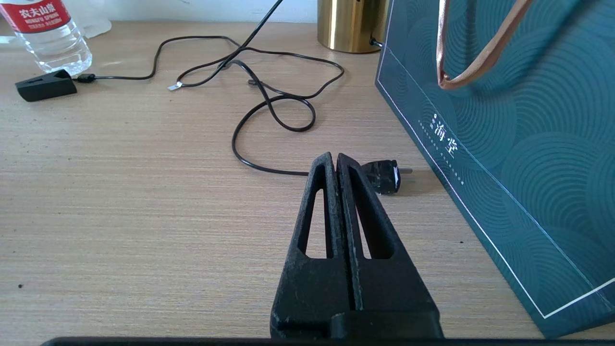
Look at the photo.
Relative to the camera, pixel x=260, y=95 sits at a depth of 39.6 cm.
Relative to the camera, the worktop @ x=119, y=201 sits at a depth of 28.5 cm.
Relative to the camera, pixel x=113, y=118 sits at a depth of 36.7 cm.
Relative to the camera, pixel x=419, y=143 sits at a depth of 32.2 cm.
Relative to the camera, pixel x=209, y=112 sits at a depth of 37.2 cm.
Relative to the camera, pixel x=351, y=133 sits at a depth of 34.5 cm.
